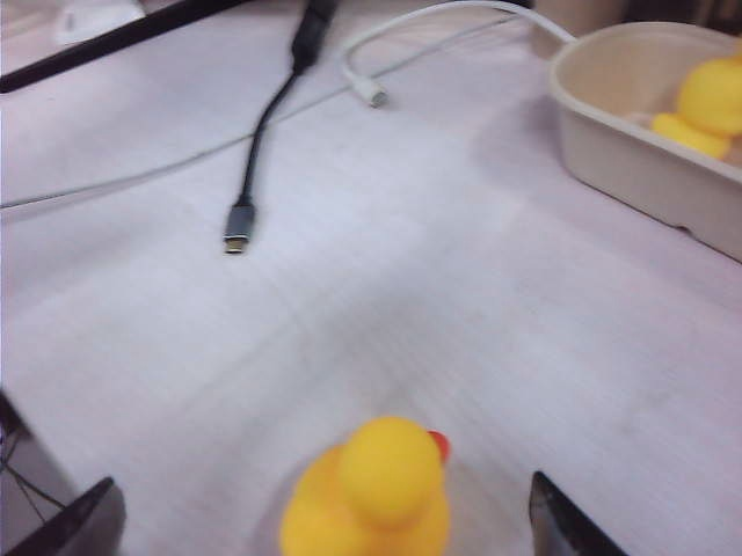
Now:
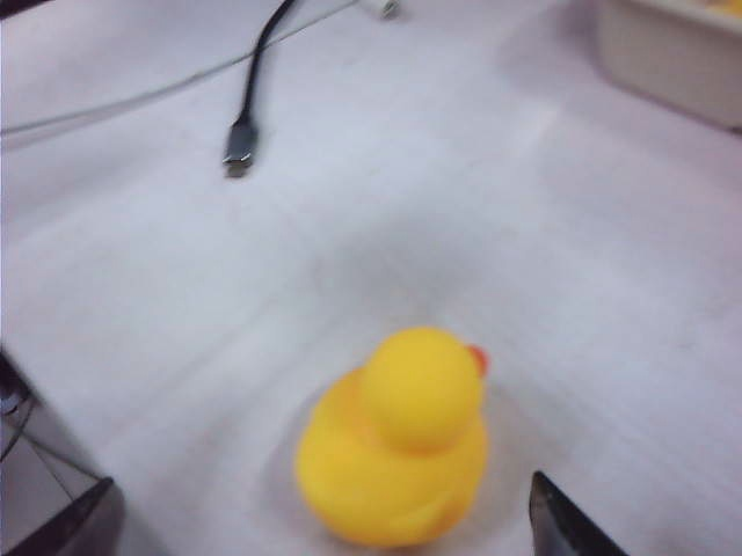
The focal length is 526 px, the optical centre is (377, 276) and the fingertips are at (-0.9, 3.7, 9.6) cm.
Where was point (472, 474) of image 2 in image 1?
[433, 548]
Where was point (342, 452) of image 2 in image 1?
[320, 527]
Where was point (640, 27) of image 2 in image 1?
[593, 137]
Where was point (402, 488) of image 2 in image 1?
out of view
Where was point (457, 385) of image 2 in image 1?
[419, 471]
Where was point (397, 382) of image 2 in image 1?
[369, 469]
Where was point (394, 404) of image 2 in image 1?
[366, 489]
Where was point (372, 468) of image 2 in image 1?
[346, 542]
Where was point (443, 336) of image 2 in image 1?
[411, 424]
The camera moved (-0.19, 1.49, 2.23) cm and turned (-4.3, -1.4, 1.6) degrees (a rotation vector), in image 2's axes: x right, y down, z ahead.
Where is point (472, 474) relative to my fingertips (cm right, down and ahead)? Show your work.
Same point in image 1: (433, 548)
Lens distortion: small
Corrected for the turn = (433, 548) rotated by (4.3, 1.4, -1.6) degrees = (451, 499)
Shift in y = 499 - 474 = 25 px
Pixels from centre = 499 - 276 = 223 px
Depth = (focal length * move down - pixels from centre * move ahead) / shift = (526 * 1.49 - 223 * 2.23) / 25 = (783.74 - 497.29) / 25 = 286.45 / 25 = 11.5 cm
Right of the camera = (x - centre x) * depth / focal length = (472 - 377) * 11.5 / 526 = 2.1 cm
Down from the camera = (y - centre y) * depth / focal length = (474 - 276) * 11.5 / 526 = 4.3 cm
From the fingertips = (right, down, depth) - fingertips = (2.1, 4.3, 11.5) - (-0.9, 3.7, 9.6) = (3.0, 0.6, 1.9) cm
Between the fingers? maybe
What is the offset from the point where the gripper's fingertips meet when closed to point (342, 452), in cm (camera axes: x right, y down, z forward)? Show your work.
Same point in image 1: (320, 527)
Lens distortion: small
Corrected for the turn = (320, 527) rotated by (4.3, 1.4, -1.6) degrees = (341, 481)
Shift in y = 481 - 452 = 29 px
Pixels from centre = 481 - 276 = 205 px
Depth = (focal length * move down - pixels from centre * move ahead) / shift = (526 * 1.49 - 205 * 2.23) / 29 = (783.74 - 457.15) / 29 = 326.59 / 29 = 11.3 cm
Right of the camera = (x - centre x) * depth / focal length = (342 - 377) * 11.3 / 526 = -0.8 cm
Down from the camera = (y - centre y) * depth / focal length = (452 - 276) * 11.3 / 526 = 3.8 cm
From the fingertips = (right, down, depth) - fingertips = (-0.8, 3.8, 11.3) - (-0.9, 3.7, 9.6) = (0.1, 0.1, 1.7) cm
Between the fingers? maybe
